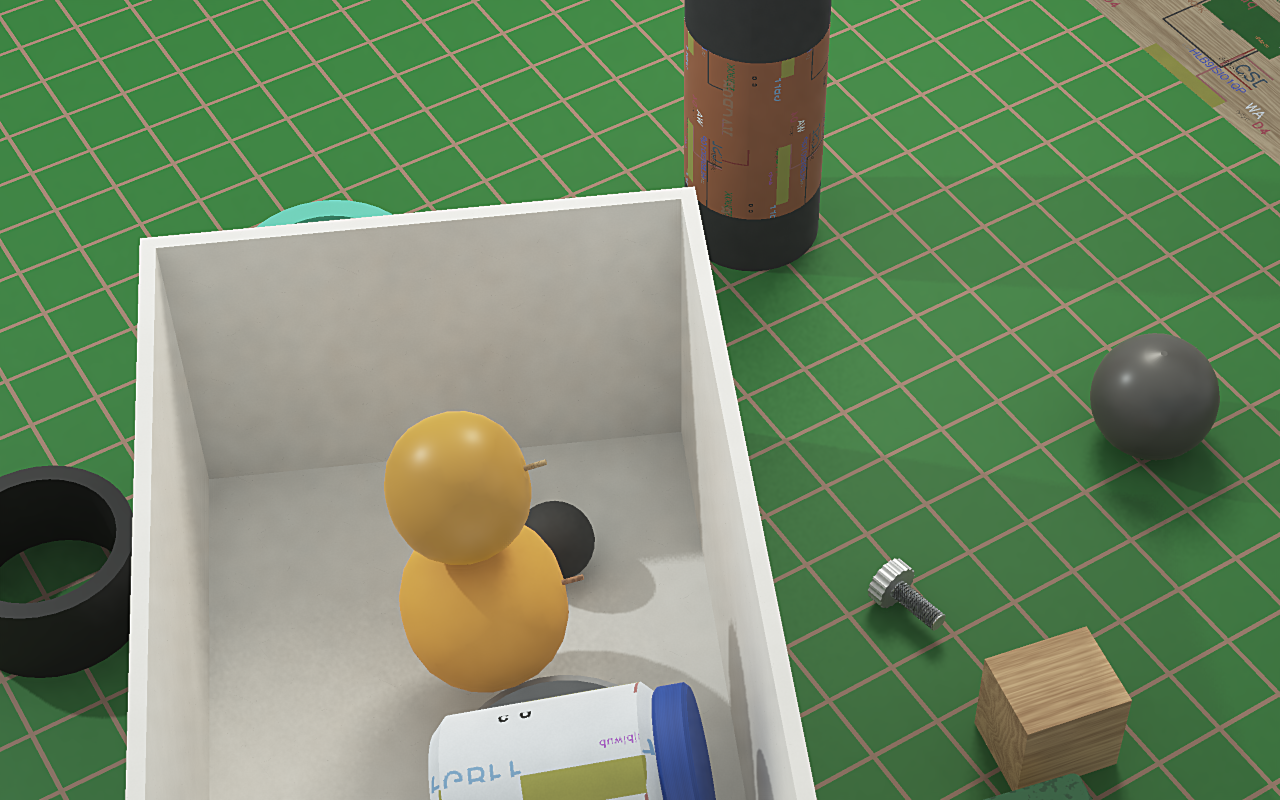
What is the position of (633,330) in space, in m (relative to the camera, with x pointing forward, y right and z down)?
(1.187, -0.003, -0.034)

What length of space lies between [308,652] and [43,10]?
0.538m

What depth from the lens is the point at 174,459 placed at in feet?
3.605

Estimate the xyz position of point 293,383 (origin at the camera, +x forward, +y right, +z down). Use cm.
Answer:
(118.6, -17.2, -0.8)

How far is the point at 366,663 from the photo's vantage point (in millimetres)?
1153

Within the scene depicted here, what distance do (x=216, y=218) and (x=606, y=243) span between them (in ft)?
1.049

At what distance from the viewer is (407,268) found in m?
1.136

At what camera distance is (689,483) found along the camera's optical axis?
122.5 cm

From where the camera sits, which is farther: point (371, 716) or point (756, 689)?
point (371, 716)

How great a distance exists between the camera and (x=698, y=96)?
4.120 ft

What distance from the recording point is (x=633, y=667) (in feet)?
3.771

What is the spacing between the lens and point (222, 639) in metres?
1.164

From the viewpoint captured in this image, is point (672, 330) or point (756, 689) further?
point (672, 330)

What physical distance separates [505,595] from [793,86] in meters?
0.334

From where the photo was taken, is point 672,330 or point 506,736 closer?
point 506,736

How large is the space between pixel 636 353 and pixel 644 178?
210 mm

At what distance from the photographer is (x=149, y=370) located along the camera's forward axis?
3.463ft
